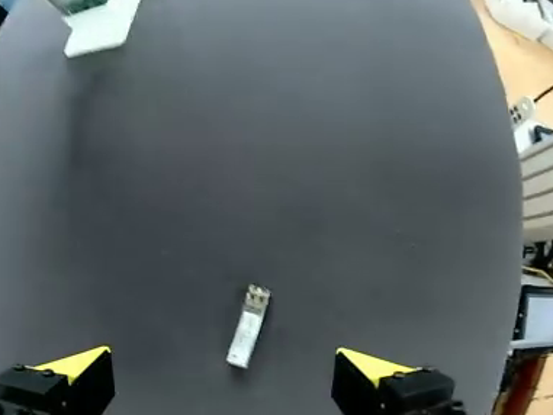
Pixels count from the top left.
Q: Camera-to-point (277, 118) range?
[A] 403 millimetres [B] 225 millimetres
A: B
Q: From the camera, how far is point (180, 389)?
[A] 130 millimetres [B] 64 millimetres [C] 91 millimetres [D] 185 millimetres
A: D
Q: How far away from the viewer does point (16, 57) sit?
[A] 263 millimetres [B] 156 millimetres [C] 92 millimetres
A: A
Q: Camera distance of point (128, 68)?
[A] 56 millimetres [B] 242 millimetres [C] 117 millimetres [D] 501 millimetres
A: B
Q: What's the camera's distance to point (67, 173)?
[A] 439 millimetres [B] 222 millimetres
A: B
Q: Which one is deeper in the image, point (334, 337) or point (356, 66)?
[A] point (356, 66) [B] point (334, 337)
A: A
